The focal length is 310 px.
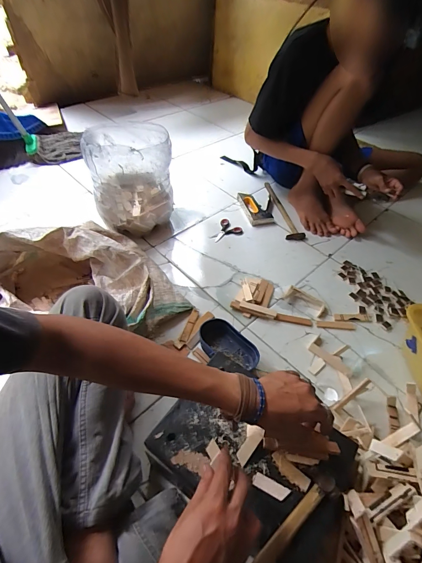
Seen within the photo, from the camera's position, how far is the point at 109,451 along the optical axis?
1.593 feet

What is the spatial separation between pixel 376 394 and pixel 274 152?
0.778 metres

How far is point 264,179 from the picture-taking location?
126.2 cm

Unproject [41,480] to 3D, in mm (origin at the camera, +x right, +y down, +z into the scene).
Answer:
(-232, 272, 423)

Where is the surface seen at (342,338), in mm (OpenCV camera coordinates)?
(334, 143, 781)

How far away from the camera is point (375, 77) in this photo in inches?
33.56

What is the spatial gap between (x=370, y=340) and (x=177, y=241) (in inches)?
24.47

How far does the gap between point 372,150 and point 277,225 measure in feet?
1.648

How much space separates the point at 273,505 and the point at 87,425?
29.8cm

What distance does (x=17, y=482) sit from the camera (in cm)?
42.1

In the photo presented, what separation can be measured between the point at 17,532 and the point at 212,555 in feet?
0.854

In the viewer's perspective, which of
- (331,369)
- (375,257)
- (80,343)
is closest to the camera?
(80,343)

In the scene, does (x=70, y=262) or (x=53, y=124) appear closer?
(x=70, y=262)

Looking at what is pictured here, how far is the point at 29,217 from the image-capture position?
3.397 feet

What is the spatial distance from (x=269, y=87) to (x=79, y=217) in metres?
0.740

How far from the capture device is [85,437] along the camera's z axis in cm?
47.5

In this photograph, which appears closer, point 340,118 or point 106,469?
point 106,469

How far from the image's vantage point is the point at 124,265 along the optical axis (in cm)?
73.3

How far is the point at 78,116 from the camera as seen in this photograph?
4.990 ft

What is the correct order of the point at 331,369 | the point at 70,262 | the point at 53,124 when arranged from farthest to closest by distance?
the point at 53,124
the point at 70,262
the point at 331,369

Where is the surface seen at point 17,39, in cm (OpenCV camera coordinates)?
(-79.7, -99.5, 127.1)

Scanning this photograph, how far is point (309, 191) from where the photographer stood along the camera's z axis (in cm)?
104.4
